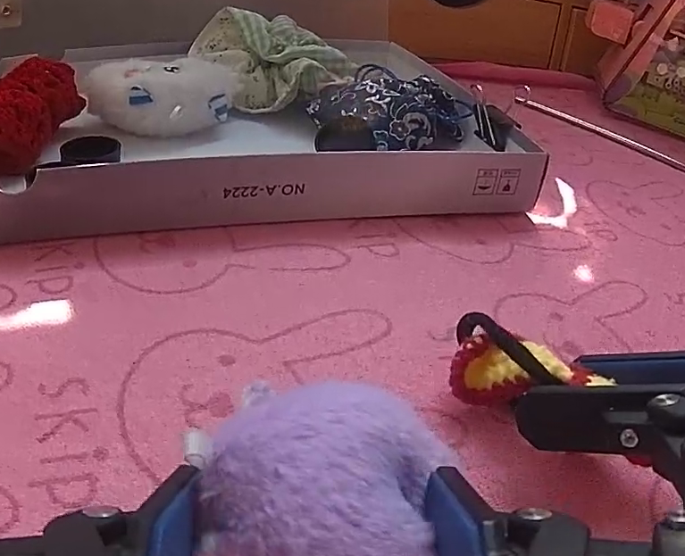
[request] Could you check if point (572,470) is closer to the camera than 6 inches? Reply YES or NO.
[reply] NO
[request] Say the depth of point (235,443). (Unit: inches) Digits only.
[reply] 5.4
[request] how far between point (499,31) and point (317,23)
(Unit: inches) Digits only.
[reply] 7.6
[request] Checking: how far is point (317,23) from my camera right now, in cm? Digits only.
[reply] 50.7
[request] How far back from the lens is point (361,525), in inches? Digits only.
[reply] 4.8
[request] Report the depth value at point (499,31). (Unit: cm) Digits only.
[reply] 59.7
